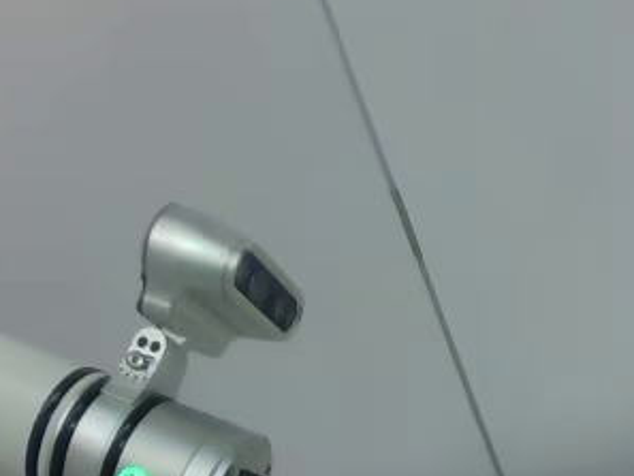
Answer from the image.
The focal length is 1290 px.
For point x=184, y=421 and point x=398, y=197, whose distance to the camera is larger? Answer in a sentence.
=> In this photo, of point x=184, y=421 and point x=398, y=197, the more distant one is point x=398, y=197.
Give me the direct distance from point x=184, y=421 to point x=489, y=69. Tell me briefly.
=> From point x=184, y=421 to point x=489, y=69 it is 0.350 m.
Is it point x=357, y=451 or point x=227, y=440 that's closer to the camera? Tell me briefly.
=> Depth-wise, of point x=357, y=451 and point x=227, y=440, the nearer is point x=227, y=440.
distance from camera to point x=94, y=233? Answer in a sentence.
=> From the look of it, point x=94, y=233 is 0.759 m from the camera.
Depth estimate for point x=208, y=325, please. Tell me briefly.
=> Point x=208, y=325 is at a depth of 0.579 m.
